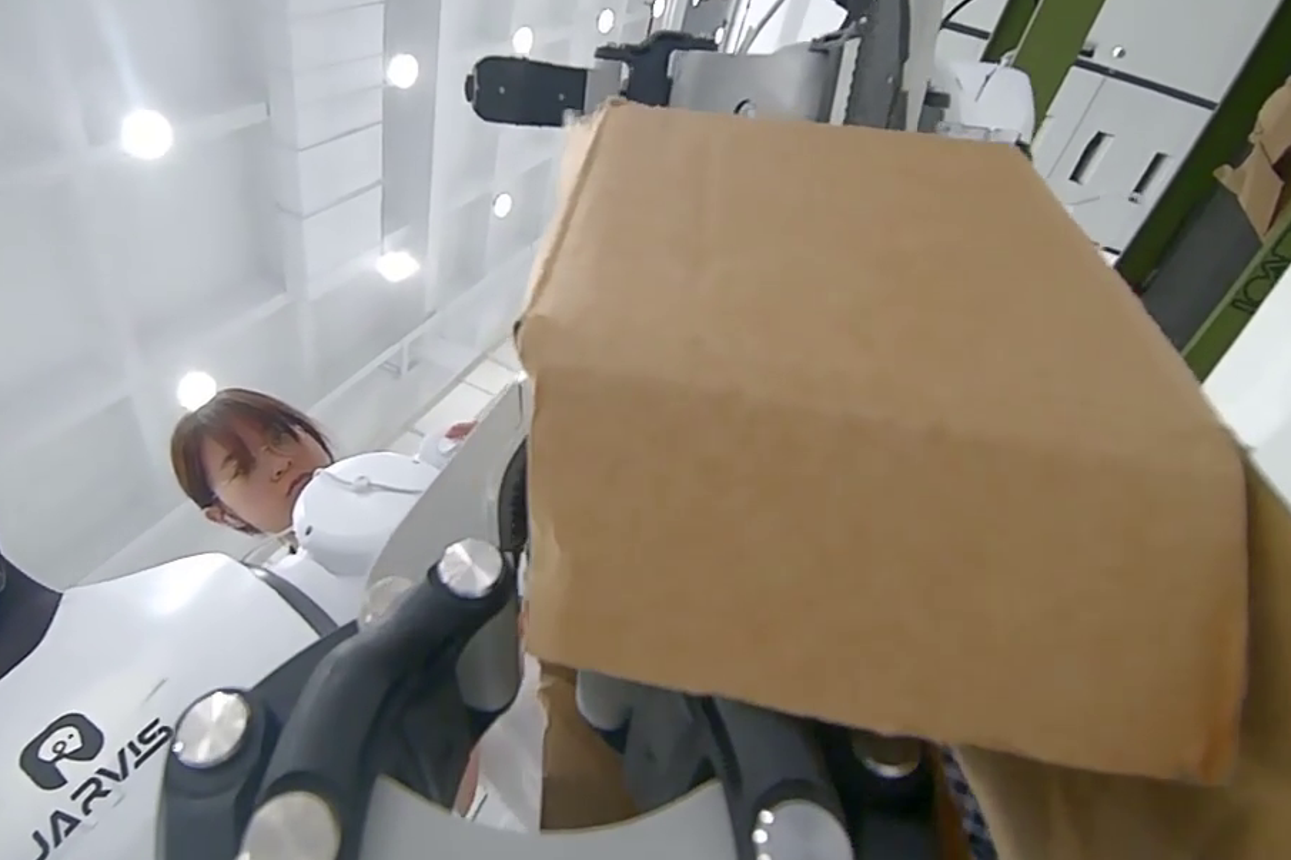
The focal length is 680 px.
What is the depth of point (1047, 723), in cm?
6.3
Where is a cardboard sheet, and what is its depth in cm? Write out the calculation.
Location: (860, 445)
Edge pixels: (535, 394), (1241, 482)
Size in the image = sqrt((1241 - 535)^2 + (482 - 394)^2) = 711 px
Physical size: about 6.9 cm
Distance = focal length * physical size / size in the image = 680 * 6.9 / 711 = 6.6 cm
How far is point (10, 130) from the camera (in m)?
2.95
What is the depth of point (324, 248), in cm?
447.0
